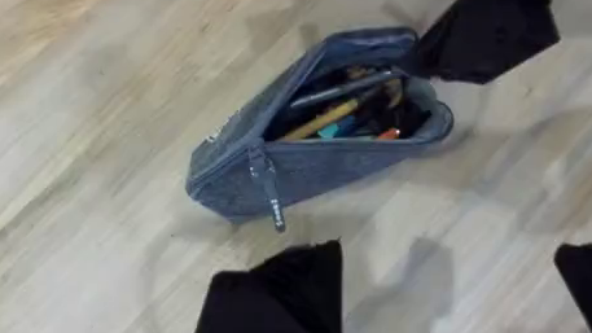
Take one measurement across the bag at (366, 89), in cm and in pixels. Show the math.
Actual span ~ 11.1 cm
Opposite edges: (336, 34), (404, 158)
Span in the image = sqrt((404 - 336)**2 + (158 - 34)**2) = 141 px
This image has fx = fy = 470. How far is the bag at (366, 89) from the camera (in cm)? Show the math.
Depth = focal length * actual span / span in the image = 470 * 11.1 / 141 = 37.0 cm
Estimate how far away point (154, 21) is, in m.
0.436
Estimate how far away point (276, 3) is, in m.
0.452
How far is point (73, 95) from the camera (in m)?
0.422
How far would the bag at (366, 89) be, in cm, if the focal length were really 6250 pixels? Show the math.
Depth = focal length * actual span / span in the image = 6250 * 11.1 / 141 = 492.0 cm
